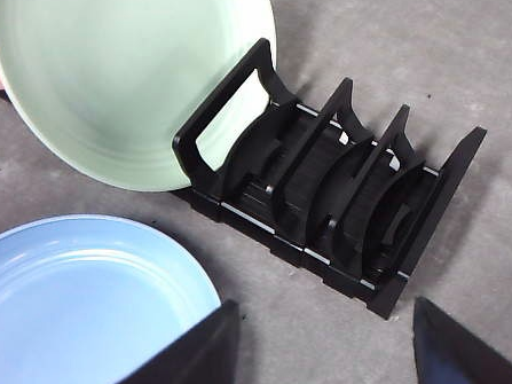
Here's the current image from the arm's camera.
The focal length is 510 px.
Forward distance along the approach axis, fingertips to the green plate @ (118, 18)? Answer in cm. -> 24.8cm.
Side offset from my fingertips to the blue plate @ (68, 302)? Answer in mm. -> 166mm left.
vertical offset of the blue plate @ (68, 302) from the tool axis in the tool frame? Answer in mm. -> 115mm down.
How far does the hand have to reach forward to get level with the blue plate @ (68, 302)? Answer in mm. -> 182mm.
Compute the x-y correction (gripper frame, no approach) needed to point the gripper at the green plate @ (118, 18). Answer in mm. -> 133mm left / 55mm up.
